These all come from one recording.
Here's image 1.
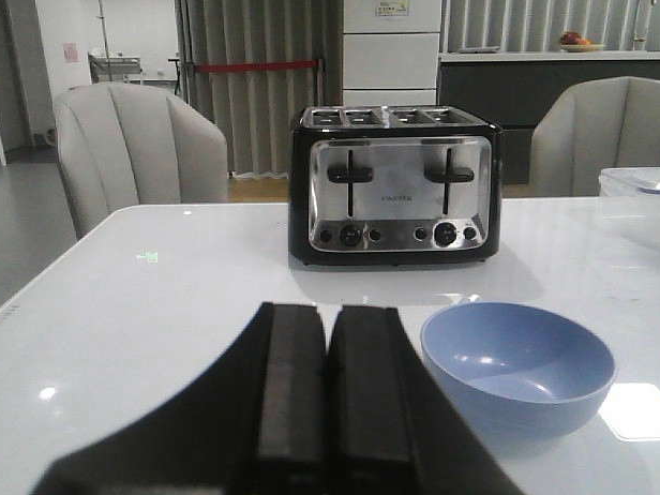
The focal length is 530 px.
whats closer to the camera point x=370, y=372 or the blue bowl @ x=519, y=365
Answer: point x=370, y=372
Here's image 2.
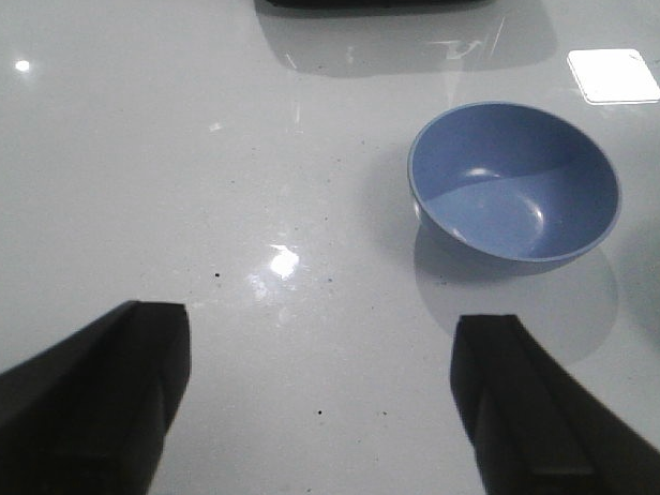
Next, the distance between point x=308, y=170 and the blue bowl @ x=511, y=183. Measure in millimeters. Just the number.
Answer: 155
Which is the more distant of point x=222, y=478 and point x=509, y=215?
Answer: point x=509, y=215
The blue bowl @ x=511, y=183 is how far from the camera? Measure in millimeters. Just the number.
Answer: 398
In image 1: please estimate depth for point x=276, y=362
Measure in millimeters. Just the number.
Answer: 92
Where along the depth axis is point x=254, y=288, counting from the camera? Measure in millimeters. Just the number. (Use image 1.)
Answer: 606
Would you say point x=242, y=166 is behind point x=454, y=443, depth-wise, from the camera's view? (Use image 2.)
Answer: Yes
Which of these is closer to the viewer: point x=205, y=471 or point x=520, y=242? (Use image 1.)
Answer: point x=205, y=471
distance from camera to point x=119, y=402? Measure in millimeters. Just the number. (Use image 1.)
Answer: 422
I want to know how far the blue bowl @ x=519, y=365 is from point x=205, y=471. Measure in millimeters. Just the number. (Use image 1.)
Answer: 419
